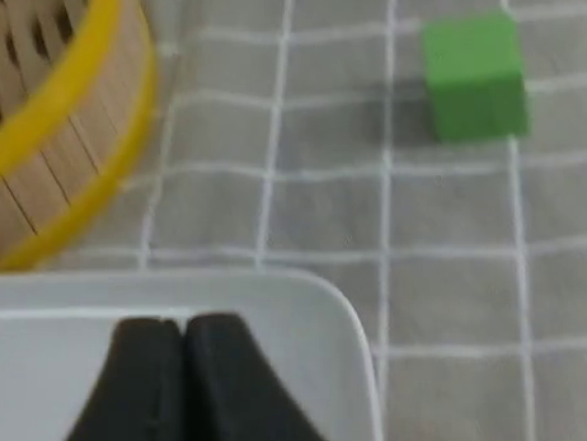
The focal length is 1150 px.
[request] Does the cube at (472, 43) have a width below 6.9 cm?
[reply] yes
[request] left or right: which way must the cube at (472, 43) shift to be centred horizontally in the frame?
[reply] left
